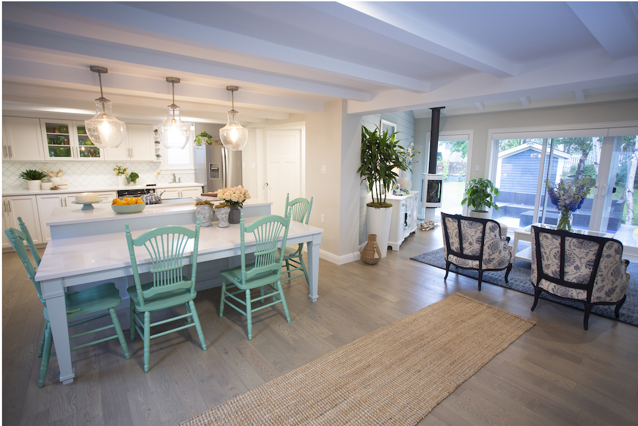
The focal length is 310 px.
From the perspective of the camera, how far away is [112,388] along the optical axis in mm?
2059

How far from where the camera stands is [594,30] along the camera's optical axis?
65.6 inches

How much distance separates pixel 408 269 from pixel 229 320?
2.51 m

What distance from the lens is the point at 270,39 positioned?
2.16 meters

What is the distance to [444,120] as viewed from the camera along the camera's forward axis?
6.60 meters

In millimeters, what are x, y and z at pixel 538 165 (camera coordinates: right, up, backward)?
(3953, 857, -5560)

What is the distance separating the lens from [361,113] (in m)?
4.14

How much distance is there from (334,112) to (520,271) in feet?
11.0

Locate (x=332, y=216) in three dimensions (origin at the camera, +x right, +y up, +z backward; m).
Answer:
(0.21, -0.06, -4.56)

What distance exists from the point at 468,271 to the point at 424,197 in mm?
3043

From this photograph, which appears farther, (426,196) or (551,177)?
(426,196)

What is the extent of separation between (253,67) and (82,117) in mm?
4532

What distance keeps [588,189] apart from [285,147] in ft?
14.3

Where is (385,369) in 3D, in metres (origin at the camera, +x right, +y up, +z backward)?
(0.48, -1.12, -2.22)

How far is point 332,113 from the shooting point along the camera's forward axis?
4363 millimetres

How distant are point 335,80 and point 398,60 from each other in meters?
0.78

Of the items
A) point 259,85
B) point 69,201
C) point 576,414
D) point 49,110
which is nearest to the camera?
point 576,414

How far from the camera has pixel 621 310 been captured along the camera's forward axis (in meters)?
3.11

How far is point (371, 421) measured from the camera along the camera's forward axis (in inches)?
70.2

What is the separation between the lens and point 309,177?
488cm

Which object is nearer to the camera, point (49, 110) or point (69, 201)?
point (49, 110)

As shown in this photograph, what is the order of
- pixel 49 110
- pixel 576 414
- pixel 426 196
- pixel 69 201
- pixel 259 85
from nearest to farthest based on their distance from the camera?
pixel 576 414 < pixel 259 85 < pixel 49 110 < pixel 69 201 < pixel 426 196

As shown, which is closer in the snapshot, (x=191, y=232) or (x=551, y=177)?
(x=191, y=232)
